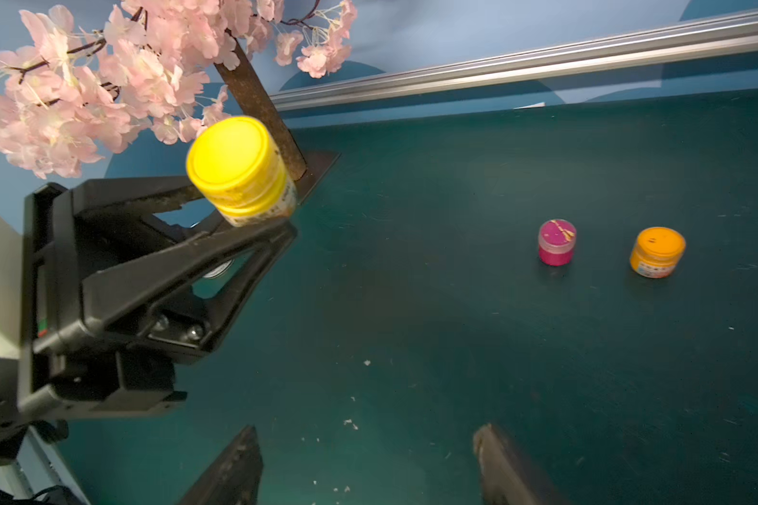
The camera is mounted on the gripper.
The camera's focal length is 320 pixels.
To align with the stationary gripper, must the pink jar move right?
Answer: No
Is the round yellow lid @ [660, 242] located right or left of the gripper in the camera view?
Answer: Right
